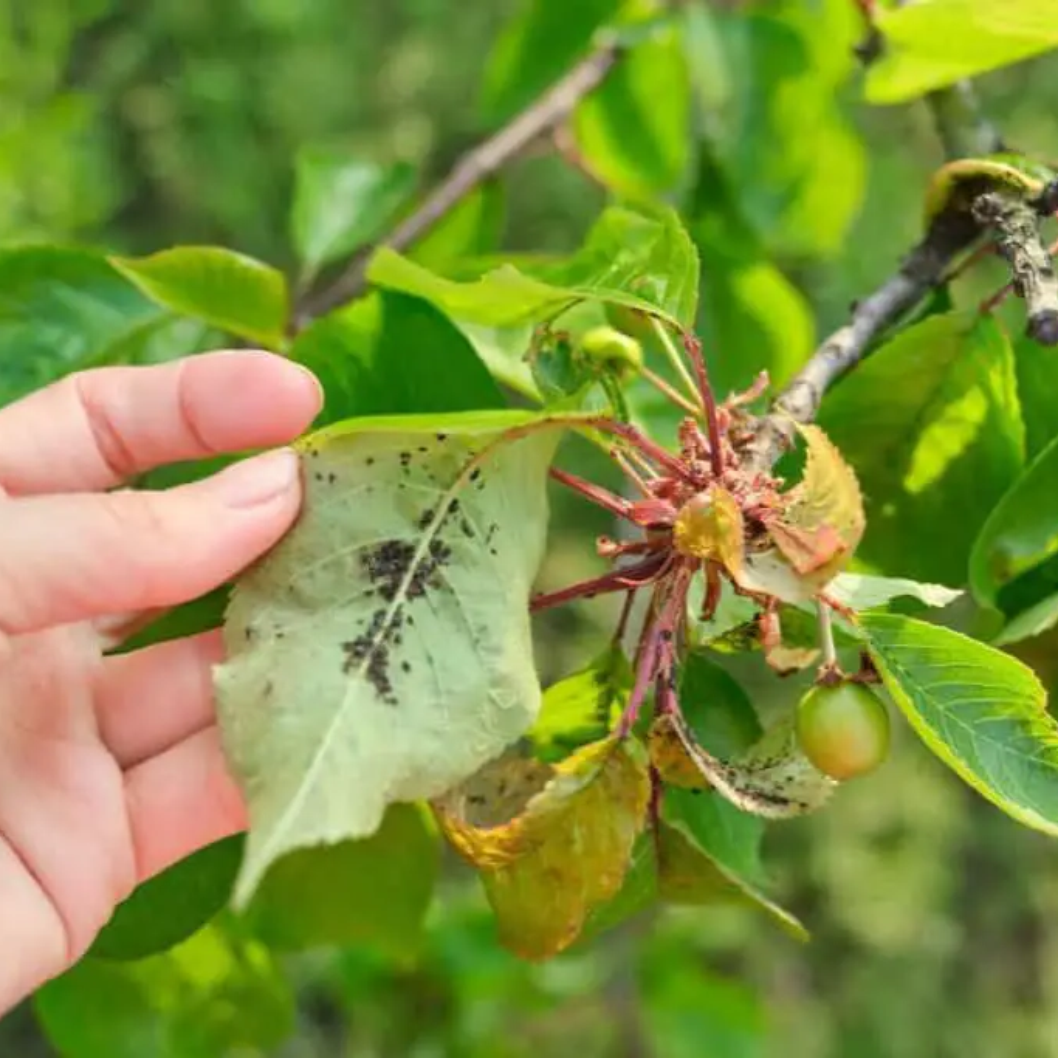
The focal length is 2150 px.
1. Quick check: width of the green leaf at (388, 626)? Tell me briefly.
It measures about 1.8 in.
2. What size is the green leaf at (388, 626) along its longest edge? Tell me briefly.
Somewhere around 3.2 in.
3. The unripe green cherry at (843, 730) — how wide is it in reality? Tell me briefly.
It measures about 0.5 in.
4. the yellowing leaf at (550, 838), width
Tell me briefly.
Around 1.1 in, I'd say.
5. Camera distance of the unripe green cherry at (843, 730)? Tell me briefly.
The depth is 12.6 in.
